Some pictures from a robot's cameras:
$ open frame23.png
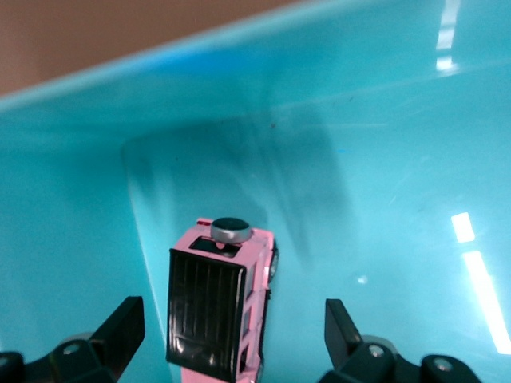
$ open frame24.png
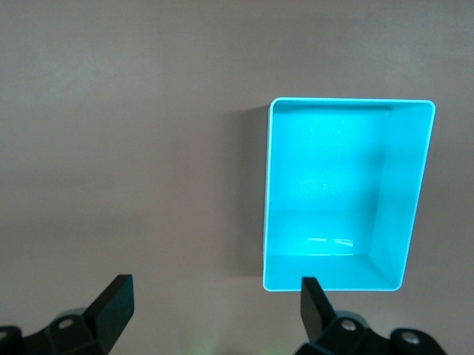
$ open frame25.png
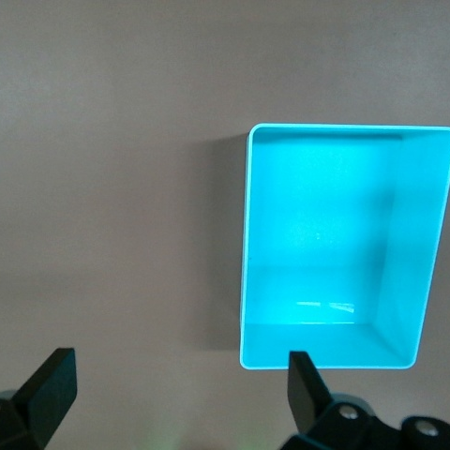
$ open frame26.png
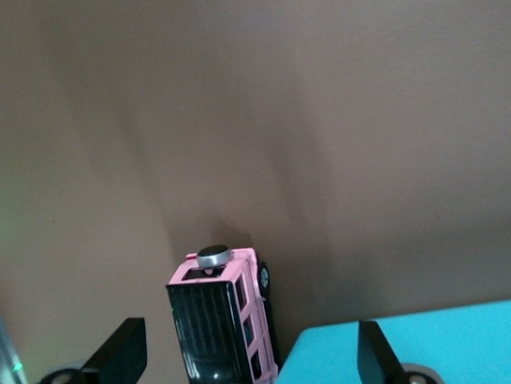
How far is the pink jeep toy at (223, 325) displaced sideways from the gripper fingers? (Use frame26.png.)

1.9cm left

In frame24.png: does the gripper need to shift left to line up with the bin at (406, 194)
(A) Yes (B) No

B

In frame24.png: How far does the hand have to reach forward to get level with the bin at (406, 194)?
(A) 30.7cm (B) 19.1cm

A

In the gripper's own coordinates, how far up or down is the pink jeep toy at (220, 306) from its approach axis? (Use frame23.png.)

0.3cm down

